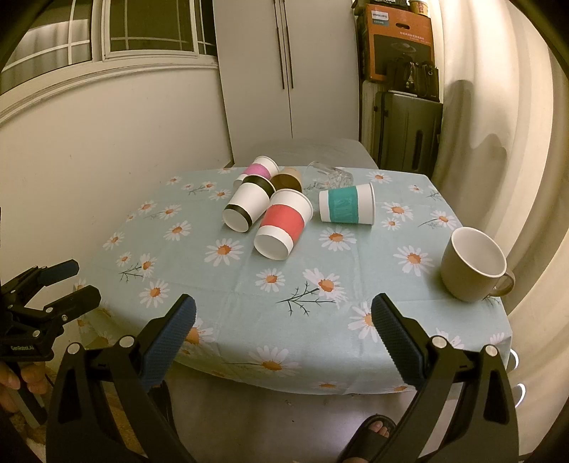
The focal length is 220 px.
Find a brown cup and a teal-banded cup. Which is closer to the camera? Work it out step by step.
Brown cup: pixel (287, 180), depth ≈ 40.6 cm
Teal-banded cup: pixel (347, 208), depth ≈ 33.9 cm
Compare the depths: 33.9 < 40.6
Closer to the camera: teal-banded cup
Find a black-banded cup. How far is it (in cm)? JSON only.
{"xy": [248, 206], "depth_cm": 36.2}
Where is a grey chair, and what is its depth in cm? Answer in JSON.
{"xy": [313, 153], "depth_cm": 78.6}
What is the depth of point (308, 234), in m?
0.365
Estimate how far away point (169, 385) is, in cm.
51.1
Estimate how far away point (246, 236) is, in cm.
37.5
